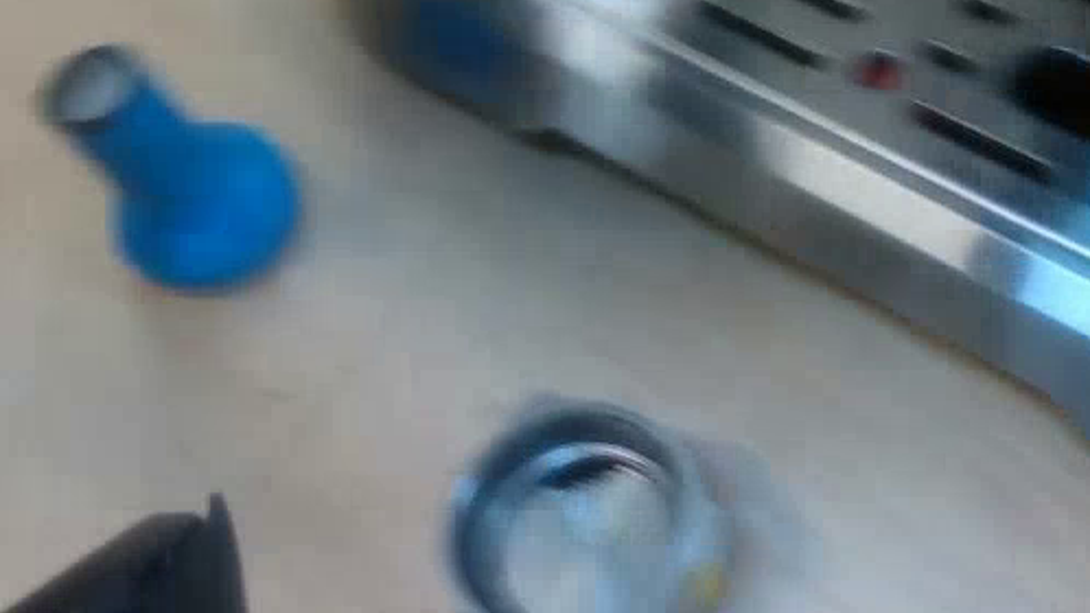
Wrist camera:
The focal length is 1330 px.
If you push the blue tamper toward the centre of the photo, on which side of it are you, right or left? Left.
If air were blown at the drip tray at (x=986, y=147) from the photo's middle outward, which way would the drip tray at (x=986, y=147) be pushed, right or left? Right.
